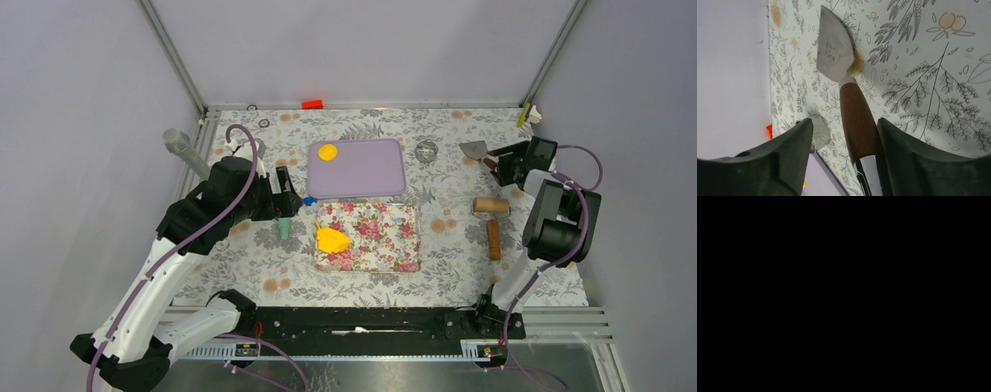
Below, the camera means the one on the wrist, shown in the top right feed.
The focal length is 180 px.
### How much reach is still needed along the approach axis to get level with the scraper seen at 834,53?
Approximately 110 millimetres.

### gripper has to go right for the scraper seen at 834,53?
Nope.

